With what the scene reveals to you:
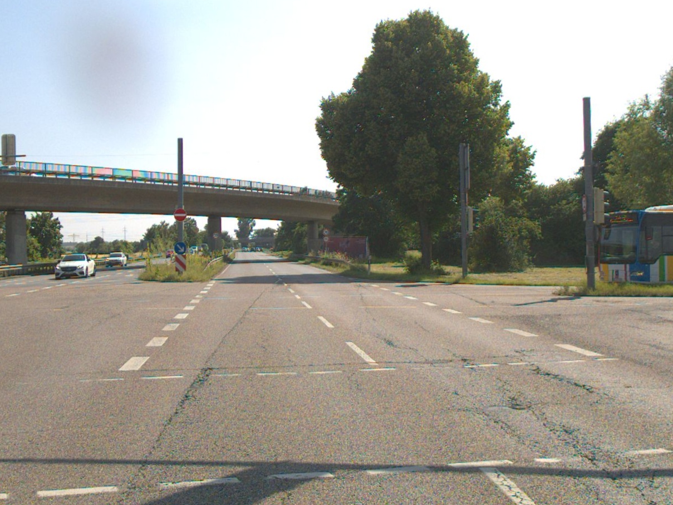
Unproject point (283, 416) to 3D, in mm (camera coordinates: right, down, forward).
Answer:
(-490, 1441, 8289)

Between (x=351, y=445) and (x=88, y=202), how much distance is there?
71529 millimetres

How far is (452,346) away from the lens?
47.7ft

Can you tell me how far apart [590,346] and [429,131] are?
3837 cm

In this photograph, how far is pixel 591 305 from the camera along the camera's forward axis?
24730 millimetres

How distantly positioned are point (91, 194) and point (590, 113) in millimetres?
52899

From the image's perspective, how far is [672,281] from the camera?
111 feet

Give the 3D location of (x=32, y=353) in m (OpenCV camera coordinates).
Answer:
(-4.45, 1.42, 12.90)

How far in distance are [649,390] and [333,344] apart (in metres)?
5.74

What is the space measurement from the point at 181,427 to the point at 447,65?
1841 inches

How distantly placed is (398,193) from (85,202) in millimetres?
32745

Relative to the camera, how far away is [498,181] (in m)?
50.4

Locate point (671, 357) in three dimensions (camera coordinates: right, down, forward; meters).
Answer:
(4.69, 1.41, 13.02)

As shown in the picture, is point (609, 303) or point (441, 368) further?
point (609, 303)

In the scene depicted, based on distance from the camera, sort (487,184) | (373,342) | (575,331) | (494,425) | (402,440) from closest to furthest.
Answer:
1. (402,440)
2. (494,425)
3. (373,342)
4. (575,331)
5. (487,184)

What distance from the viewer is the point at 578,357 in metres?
13.0

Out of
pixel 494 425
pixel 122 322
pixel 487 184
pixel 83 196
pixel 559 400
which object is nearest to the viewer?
pixel 494 425

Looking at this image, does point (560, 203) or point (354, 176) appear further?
point (560, 203)

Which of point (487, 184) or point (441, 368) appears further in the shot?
point (487, 184)

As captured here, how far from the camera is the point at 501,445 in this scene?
716cm

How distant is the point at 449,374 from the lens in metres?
11.2

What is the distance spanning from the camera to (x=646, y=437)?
7.59 metres

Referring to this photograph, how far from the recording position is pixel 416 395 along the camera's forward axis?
9.60 meters
